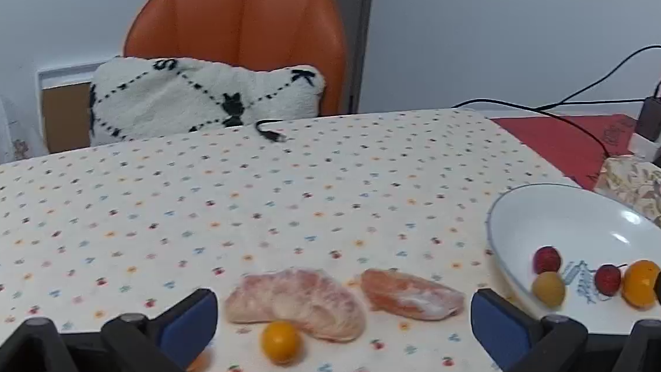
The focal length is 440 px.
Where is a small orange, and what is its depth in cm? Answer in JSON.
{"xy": [281, 342], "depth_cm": 23.3}
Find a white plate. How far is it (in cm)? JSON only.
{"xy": [591, 229], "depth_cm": 36.6}
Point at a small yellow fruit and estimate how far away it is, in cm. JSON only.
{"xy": [547, 287], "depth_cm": 28.2}
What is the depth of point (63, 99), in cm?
129.0
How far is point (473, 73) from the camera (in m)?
1.280
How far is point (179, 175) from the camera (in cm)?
40.3
